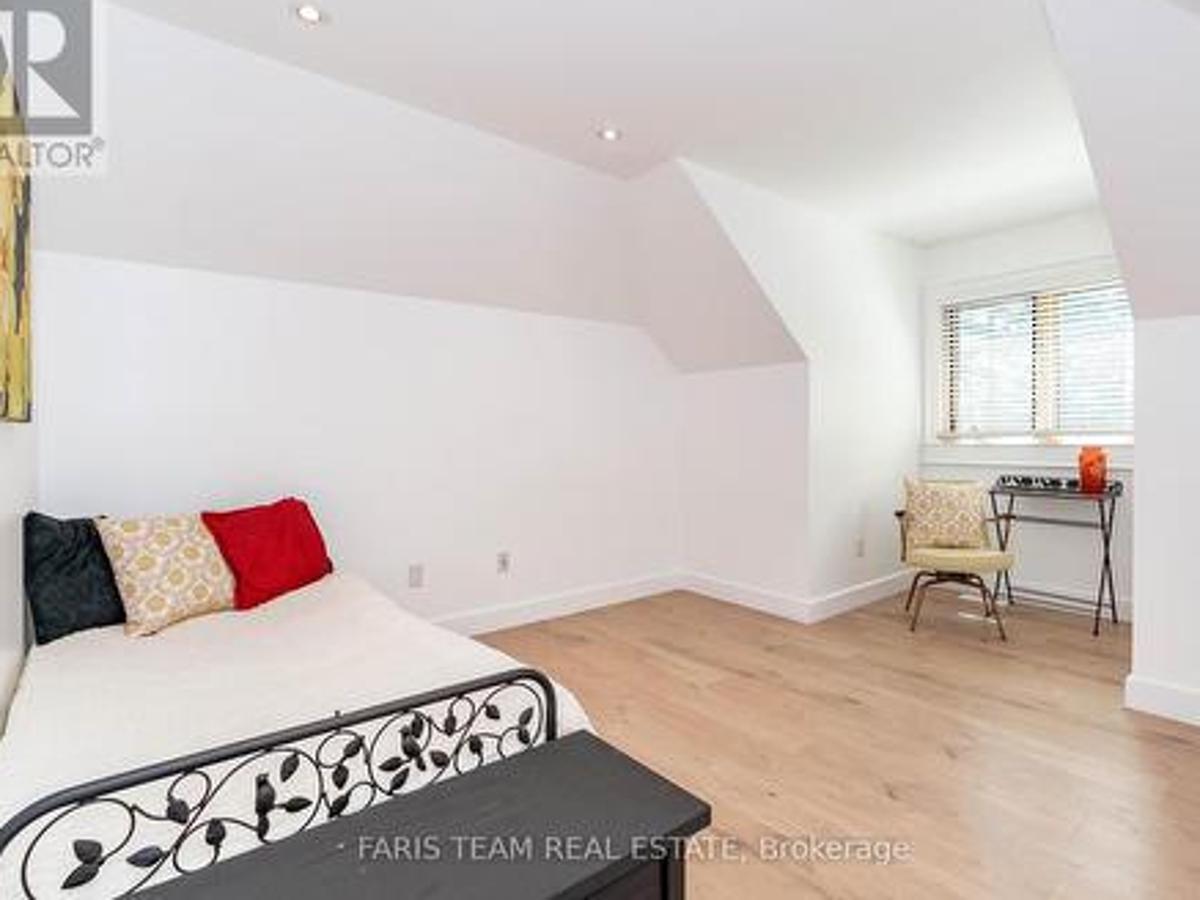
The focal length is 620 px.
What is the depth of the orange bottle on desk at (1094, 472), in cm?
352.3
